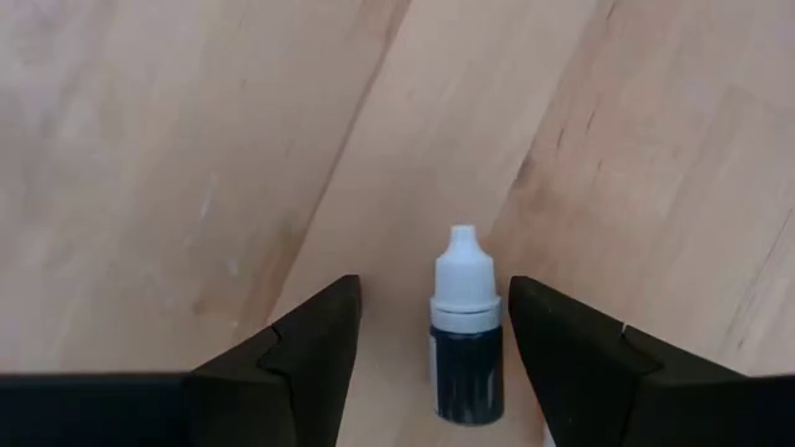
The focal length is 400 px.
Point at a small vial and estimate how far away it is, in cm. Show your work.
Location: (465, 302)
Edges: (432, 326), (500, 324)
Size in pixels = sqrt((500 - 432)**2 + (326 - 324)**2) = 68 px
True size ~ 1.7 cm
Distance = focal length * true size / size in pixels = 400 * 1.7 / 68 = 10.0 cm
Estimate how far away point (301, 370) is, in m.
0.063
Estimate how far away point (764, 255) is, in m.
0.125
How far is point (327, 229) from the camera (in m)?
0.109
